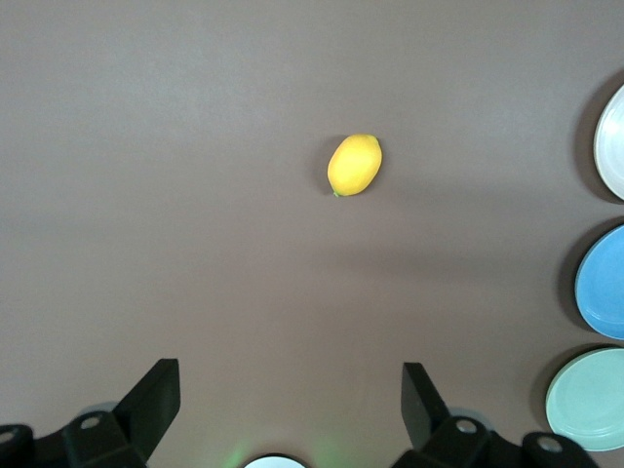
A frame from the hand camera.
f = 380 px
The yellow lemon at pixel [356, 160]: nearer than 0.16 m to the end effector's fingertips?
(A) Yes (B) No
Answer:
B
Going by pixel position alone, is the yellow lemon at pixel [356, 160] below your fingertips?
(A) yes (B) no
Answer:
B
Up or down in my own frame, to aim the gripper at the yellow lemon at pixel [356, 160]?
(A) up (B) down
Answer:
A
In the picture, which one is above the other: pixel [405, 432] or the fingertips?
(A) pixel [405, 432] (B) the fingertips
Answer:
B
